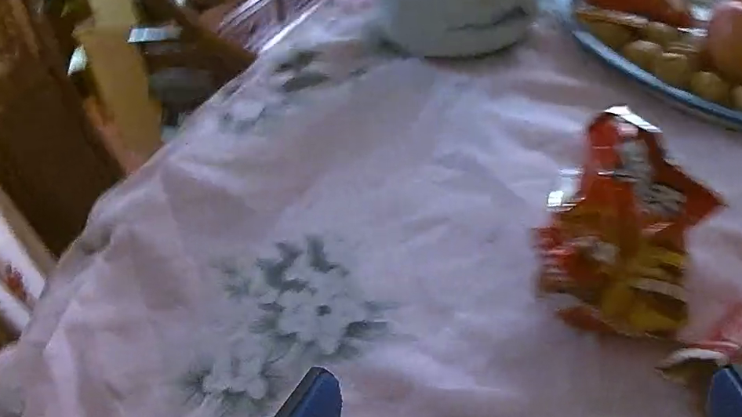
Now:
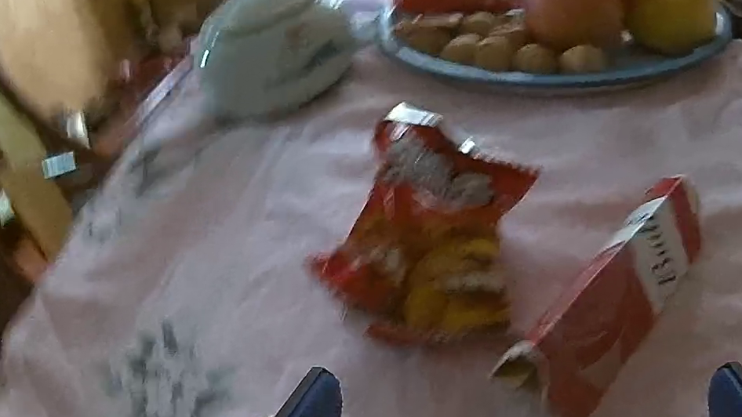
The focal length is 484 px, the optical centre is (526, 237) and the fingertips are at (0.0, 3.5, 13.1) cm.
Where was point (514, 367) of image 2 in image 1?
[682, 368]
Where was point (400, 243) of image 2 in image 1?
[617, 239]
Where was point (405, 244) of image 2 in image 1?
[620, 241]
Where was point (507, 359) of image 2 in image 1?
[684, 360]
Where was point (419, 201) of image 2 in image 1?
[635, 203]
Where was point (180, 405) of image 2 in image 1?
[325, 327]
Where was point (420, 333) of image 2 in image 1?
[609, 322]
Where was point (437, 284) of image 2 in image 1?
[631, 281]
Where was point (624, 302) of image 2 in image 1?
out of view
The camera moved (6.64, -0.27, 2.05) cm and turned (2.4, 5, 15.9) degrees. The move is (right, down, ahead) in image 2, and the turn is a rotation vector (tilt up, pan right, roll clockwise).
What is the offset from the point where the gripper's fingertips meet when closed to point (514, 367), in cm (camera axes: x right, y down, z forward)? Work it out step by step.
Match in image 1: (682, 368)
Lens distortion: too large to triangulate
Depth ≈ 17.4 cm
Right of the camera = (x - centre x) * depth / focal length = (514 - 526) * 17.4 / 484 = -0.4 cm
Down from the camera = (y - centre y) * depth / focal length = (367 - 237) * 17.4 / 484 = 4.7 cm
From the fingertips = (right, down, depth) - fingertips = (-0.4, 4.7, 17.4) - (0.0, 3.5, 13.1) = (-0.4, 1.2, 4.3) cm
Between the fingers? no
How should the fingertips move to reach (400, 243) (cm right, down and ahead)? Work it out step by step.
Match in image 1: (617, 239)
Lens distortion: small
With the camera's turn undone = (617, 239) rotated by (-2.4, -5, -15.9) degrees = (574, 240)
Shift in x = 574 - 400 = 174 px
Pixels from centre = 574 - 526 = 48 px
Depth = (focal length * move right - pixels from centre * move ahead) / shift = (484 * 6.64 - 48 * 2.05) / 174 = (3213.76 - 98.4) / 174 = 3115.36 / 174 = 17.9 cm
Right of the camera = (x - centre x) * depth / focal length = (400 - 526) * 17.9 / 484 = -4.7 cm
Down from the camera = (y - centre y) * depth / focal length = (243 - 237) * 17.9 / 484 = 0.2 cm
From the fingertips = (right, down, depth) - fingertips = (-4.7, 0.2, 17.9) - (0.0, 3.5, 13.1) = (-4.7, -3.3, 4.8) cm
Between the fingers? no
